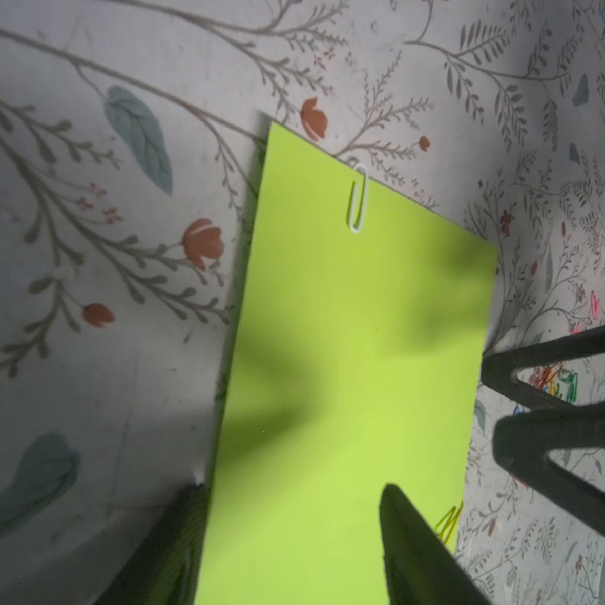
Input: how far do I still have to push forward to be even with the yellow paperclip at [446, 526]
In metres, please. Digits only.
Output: 0.048
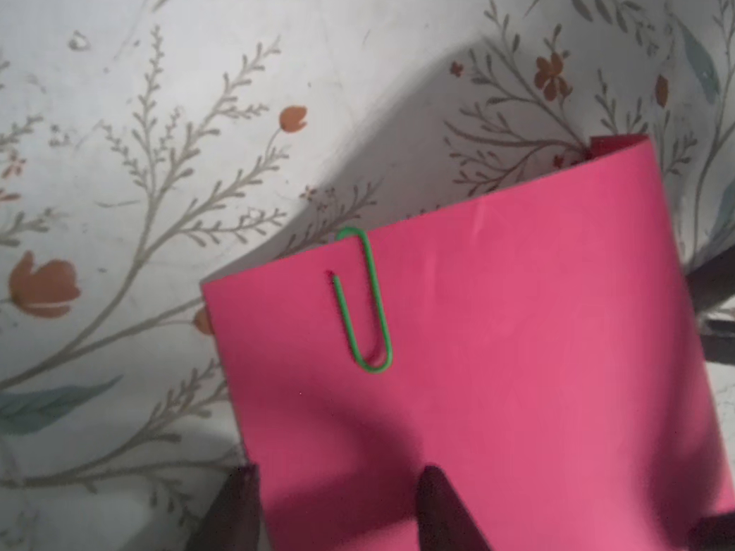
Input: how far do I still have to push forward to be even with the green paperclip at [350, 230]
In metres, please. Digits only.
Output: 0.036
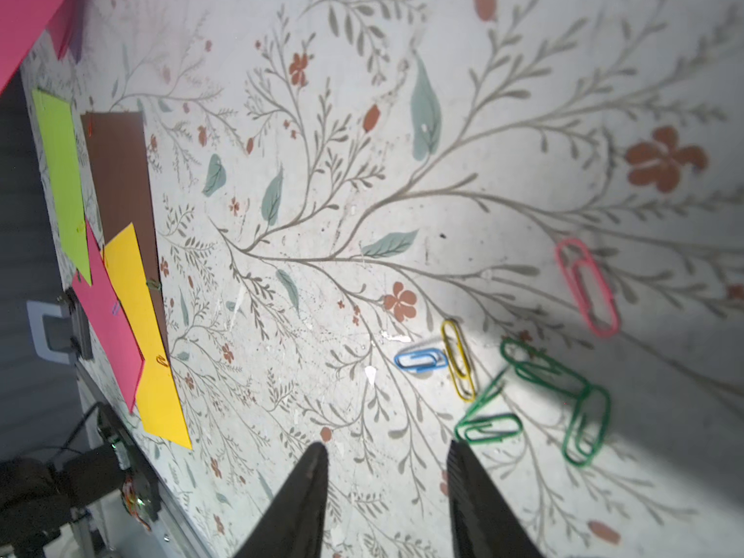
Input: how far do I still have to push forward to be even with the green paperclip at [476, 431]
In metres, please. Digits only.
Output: 0.024
